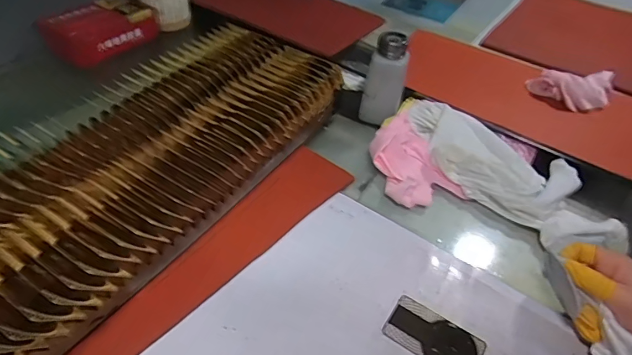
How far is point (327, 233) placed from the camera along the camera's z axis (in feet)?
1.542

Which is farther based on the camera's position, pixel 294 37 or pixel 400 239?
pixel 294 37

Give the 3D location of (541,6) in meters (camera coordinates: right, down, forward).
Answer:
(0.490, -0.371, 0.910)

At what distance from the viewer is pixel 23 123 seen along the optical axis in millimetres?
696

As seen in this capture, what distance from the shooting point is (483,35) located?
32.69 inches

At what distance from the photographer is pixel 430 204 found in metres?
0.514

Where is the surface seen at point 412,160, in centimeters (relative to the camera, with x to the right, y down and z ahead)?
(12.7, -2.3, 55.2)

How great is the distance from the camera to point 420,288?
424 millimetres

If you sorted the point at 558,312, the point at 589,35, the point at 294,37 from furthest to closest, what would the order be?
the point at 589,35 → the point at 294,37 → the point at 558,312

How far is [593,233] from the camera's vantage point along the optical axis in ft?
1.558

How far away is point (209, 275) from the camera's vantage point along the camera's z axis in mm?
424

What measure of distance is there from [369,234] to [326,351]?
5.65 inches

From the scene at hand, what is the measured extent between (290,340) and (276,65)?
327 millimetres

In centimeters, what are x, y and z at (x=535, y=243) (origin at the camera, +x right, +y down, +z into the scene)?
(25.3, 7.6, 48.3)

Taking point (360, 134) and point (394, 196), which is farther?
point (360, 134)

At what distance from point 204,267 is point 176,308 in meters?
0.052

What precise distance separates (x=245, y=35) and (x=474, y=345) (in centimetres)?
47.2

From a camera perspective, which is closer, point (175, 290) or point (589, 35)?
point (175, 290)

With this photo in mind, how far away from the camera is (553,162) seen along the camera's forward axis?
1.798ft

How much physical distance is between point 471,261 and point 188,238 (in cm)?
30.3

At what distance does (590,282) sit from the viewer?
0.373m

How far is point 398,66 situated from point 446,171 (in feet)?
0.508

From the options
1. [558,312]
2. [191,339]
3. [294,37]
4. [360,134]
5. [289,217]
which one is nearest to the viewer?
[191,339]
